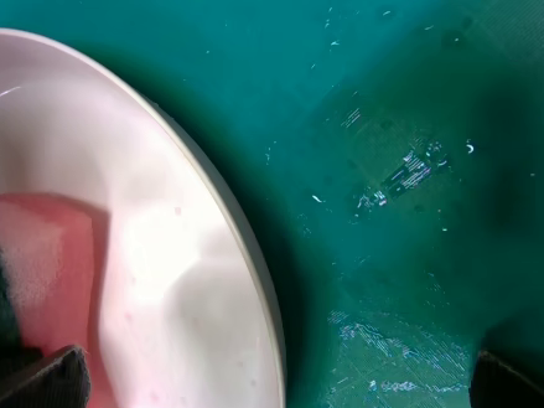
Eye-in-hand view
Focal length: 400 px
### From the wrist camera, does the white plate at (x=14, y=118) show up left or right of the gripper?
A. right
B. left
B

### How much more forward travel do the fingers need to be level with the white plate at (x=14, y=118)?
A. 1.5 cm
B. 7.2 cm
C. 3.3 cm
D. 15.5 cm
B

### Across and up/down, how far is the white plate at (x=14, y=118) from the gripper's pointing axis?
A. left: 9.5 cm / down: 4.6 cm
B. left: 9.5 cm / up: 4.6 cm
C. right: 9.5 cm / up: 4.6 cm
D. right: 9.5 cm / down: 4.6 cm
B

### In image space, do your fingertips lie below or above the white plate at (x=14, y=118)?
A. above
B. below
B

